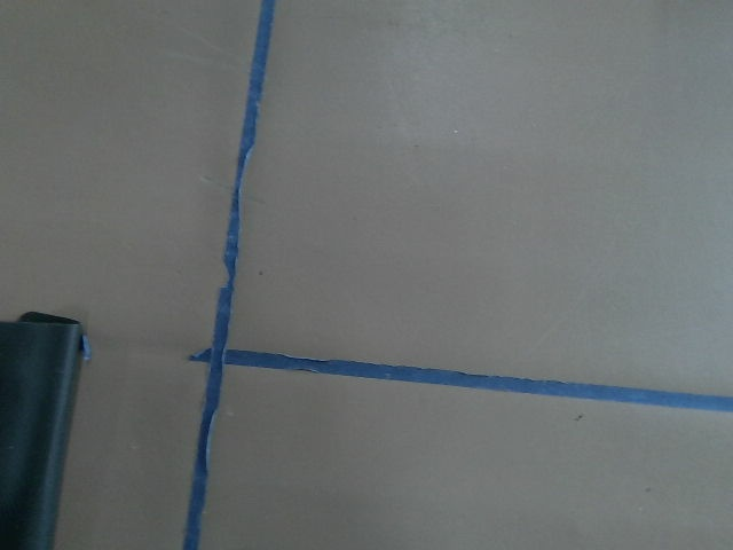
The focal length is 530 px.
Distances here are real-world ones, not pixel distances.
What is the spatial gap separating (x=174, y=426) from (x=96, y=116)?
22.0 centimetres

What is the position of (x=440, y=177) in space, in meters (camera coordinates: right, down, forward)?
(0.050, -0.067, 0.367)

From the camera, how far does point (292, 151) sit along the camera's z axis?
36.7 cm

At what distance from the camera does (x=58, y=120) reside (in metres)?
0.368

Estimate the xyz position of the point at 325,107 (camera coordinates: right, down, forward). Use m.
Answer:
(-0.029, -0.116, 0.370)

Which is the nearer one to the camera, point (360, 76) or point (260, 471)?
point (260, 471)

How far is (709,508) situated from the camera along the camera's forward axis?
350 mm

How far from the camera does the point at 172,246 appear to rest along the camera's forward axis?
0.360 m

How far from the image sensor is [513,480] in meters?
0.349

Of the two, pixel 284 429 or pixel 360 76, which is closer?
pixel 284 429

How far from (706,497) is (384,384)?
0.227 meters

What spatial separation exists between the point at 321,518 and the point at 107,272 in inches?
8.56

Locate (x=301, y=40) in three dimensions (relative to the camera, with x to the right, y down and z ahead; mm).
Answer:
(-47, -165, 375)

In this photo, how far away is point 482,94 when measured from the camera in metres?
0.373

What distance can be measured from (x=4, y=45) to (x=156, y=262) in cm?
19.2

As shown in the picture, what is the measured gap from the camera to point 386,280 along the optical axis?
0.360 metres

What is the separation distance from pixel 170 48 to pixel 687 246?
1.269 ft

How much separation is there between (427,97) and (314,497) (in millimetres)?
282

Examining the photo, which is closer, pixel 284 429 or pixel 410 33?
pixel 284 429

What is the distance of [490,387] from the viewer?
0.354 metres

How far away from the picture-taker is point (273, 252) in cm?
36.0
